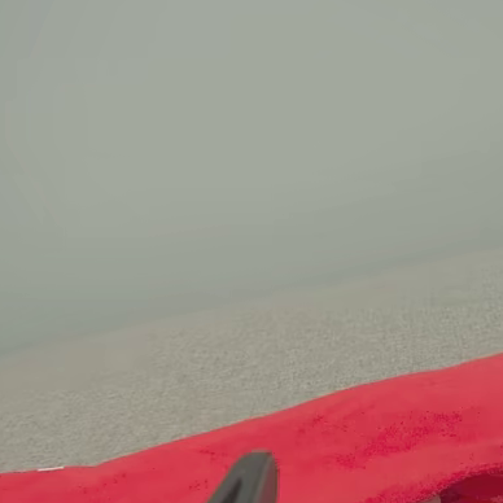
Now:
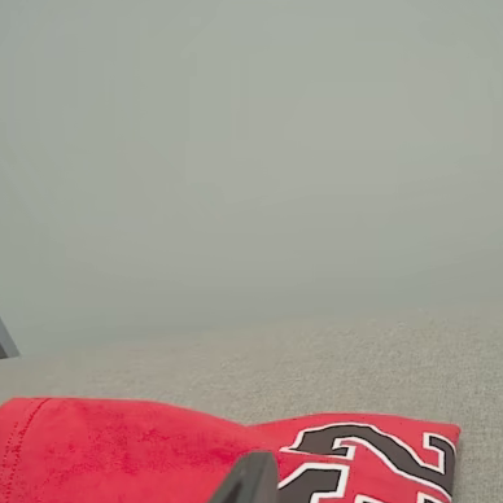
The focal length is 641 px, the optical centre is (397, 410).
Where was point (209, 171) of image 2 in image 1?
[35, 167]
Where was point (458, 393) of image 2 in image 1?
[283, 393]
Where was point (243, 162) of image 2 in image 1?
[70, 153]
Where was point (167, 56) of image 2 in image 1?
out of view
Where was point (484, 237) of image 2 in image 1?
[344, 210]
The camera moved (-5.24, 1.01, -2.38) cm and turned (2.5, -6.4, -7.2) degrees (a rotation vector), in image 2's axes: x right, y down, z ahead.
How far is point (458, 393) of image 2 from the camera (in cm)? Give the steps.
Match in image 1: (283, 393)
Lens distortion: small
Without the rotation = (283, 393) rotated by (-2.5, 6.4, 7.2) degrees = (357, 411)
Disparity in x = 357 - 458 = -101 px
Pixels from centre = 357 - 397 = -40 px
Depth = (focal length * move right - pixels from centre * move ahead) / disparity = (641 * (-5.24) - (-40) * (-2.38)) / (-101) = (-3358.84 - 95.2) / (-101) = -3454.04 / (-101) = 34.2 cm
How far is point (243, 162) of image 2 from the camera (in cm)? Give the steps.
Match in image 1: (70, 153)
Lens distortion: small
Without the rotation = (70, 153) rotated by (-2.5, 6.4, 7.2) degrees = (190, 164)
Disparity in x = 190 - 243 = -53 px
Pixels from centre = 190 - 397 = -207 px
Depth = (focal length * move right - pixels from centre * move ahead) / disparity = (641 * (-5.24) - (-207) * (-2.38)) / (-53) = (-3358.84 - 492.66) / (-53) = -3851.5 / (-53) = 72.7 cm
